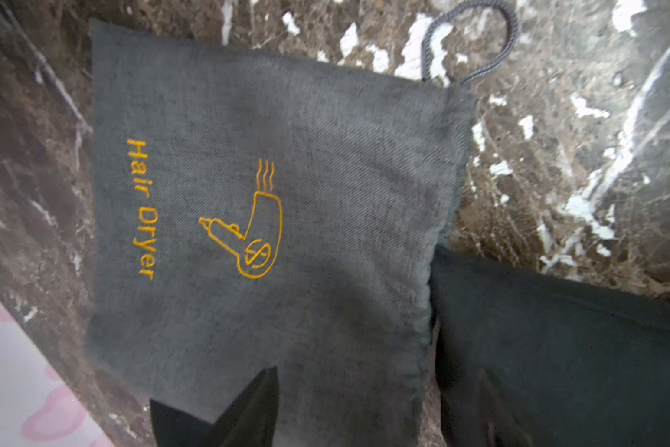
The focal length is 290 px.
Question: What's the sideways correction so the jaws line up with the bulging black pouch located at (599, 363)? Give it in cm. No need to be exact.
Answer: Right 9 centimetres.

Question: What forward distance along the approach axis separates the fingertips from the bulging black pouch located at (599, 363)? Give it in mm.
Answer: 15 millimetres.

